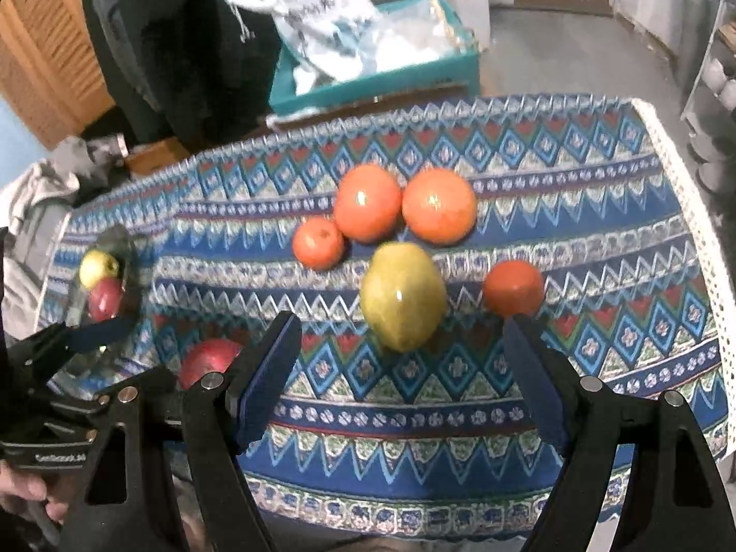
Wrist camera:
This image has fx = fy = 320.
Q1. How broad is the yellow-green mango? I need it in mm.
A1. approx. 62 mm

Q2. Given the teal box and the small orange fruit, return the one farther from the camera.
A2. the teal box

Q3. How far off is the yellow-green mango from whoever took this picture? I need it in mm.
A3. approx. 211 mm

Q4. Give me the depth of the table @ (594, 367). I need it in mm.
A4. approx. 200 mm

